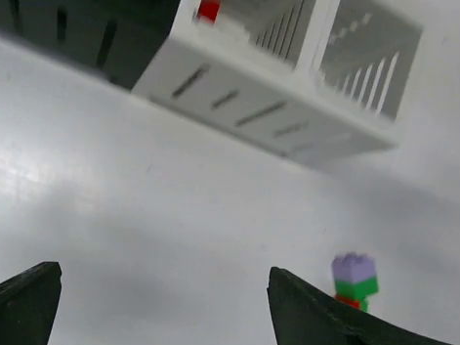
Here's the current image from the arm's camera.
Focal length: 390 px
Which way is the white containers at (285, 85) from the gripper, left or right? right
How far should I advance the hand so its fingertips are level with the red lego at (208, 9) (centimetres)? roughly 27.1cm
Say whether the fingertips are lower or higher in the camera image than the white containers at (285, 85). lower
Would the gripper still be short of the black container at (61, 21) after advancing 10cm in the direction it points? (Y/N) Y
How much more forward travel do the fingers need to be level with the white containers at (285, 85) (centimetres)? roughly 15.1cm
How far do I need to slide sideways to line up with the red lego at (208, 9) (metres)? right 0.030m
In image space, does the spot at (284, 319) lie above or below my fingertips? below
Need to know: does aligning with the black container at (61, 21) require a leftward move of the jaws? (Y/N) Y
